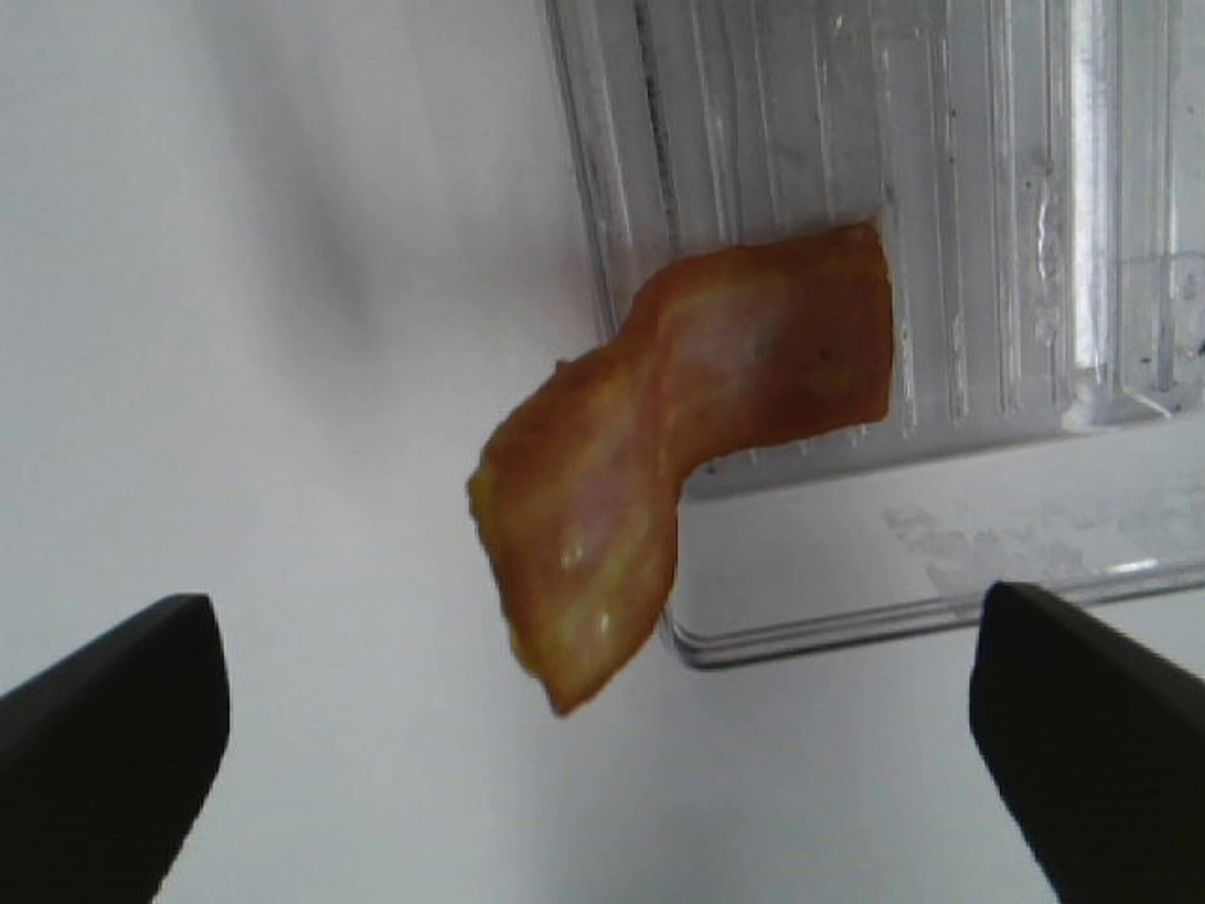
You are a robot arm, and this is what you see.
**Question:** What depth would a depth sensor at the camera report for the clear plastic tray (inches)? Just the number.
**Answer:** 7

